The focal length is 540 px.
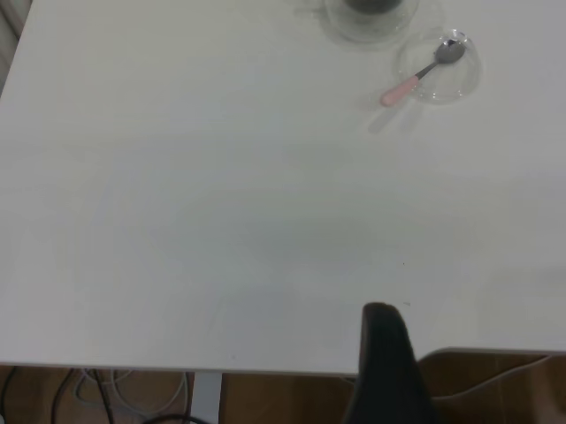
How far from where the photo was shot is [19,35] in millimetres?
629

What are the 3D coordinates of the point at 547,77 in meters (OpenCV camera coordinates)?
(0.269, -0.147, 0.568)

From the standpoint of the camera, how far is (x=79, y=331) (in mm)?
463

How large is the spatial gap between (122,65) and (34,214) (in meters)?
0.185

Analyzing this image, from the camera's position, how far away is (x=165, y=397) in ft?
3.817

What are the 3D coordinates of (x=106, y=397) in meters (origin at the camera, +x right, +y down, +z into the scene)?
(-0.390, 0.383, 1.168)

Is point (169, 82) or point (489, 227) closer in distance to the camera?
point (489, 227)

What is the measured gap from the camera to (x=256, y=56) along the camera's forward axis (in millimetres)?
587

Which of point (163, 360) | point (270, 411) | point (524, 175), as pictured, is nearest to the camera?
point (163, 360)

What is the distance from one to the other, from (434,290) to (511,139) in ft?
0.590

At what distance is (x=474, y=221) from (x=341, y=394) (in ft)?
2.458

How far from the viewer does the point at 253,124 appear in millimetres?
549

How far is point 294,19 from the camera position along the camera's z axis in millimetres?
609

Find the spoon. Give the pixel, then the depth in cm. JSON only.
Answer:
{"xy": [424, 72], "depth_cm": 57.1}

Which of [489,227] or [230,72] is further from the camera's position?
[230,72]

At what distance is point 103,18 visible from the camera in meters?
0.612

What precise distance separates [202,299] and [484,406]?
2.932 ft

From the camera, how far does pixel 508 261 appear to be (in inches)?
19.05
